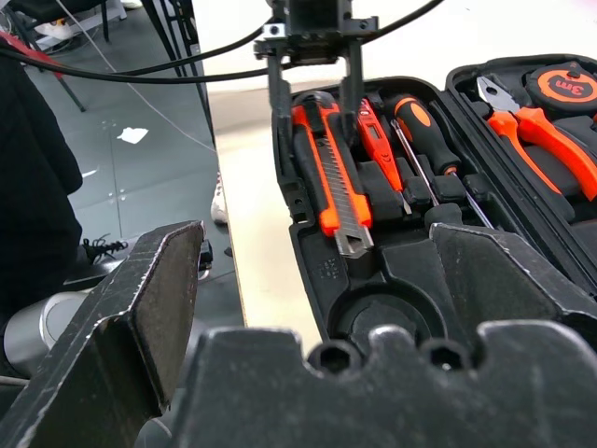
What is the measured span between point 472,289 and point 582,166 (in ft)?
0.754

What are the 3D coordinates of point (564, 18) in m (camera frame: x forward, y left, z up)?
(0.424, -0.312, 0.235)

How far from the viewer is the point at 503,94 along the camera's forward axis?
11.73 inches

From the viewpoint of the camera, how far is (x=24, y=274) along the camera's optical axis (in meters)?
0.541

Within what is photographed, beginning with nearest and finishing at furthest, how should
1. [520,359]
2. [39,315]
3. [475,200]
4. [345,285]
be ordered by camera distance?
[520,359]
[345,285]
[475,200]
[39,315]

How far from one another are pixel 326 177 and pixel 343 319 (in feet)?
0.299

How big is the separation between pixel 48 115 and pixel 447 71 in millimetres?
568

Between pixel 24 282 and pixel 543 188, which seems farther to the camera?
pixel 24 282

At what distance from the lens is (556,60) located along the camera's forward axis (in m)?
0.317

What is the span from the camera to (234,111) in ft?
1.148

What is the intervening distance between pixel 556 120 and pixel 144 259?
317 millimetres

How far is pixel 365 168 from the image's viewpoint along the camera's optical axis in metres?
0.258

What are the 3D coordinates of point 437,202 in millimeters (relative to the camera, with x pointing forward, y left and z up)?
(242, -94, 13)

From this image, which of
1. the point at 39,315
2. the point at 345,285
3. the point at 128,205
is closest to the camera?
the point at 345,285

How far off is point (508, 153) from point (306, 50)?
0.512ft

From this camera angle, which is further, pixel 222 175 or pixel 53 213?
pixel 53 213

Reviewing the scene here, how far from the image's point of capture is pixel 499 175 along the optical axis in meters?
0.241

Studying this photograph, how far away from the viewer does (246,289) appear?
0.760 ft

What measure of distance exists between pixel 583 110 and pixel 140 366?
348 mm

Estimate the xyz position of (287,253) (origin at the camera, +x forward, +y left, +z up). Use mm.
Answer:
(244, 5, -20)

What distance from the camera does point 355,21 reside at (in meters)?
0.240

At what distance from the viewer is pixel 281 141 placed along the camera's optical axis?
276 mm

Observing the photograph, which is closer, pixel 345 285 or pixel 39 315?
pixel 345 285
